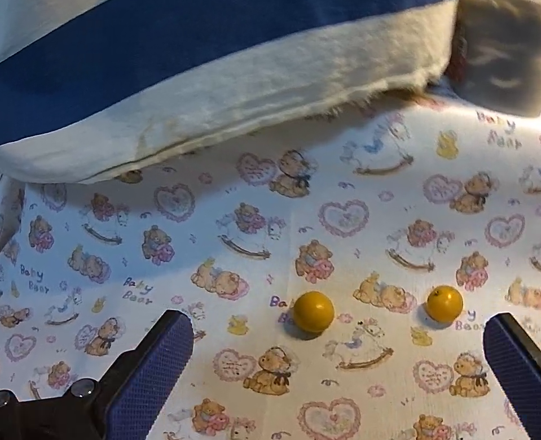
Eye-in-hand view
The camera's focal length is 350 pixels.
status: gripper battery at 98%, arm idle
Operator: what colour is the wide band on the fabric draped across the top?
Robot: Dark blue
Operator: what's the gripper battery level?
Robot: The gripper battery is at 98%.
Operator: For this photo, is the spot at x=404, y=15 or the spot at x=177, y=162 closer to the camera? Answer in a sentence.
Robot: The nearer to the camera, of the spot at x=404, y=15 and the spot at x=177, y=162, is the spot at x=404, y=15.
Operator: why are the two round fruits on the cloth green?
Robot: They aren't green, they're orange-yellow.
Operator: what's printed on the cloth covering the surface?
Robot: Teddy bears, hearts and rocking horses
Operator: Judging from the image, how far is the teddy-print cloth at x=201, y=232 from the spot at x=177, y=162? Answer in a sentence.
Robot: The segment joining the teddy-print cloth at x=201, y=232 and the spot at x=177, y=162 has a length of 5.9 cm.
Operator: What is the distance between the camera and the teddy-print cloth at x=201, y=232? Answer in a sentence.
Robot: The range from the camera to the teddy-print cloth at x=201, y=232 is 27.5 cm.
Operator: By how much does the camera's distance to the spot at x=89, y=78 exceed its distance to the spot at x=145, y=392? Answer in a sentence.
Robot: From the camera, the spot at x=89, y=78 is more distant than the spot at x=145, y=392 by 9.5 cm.
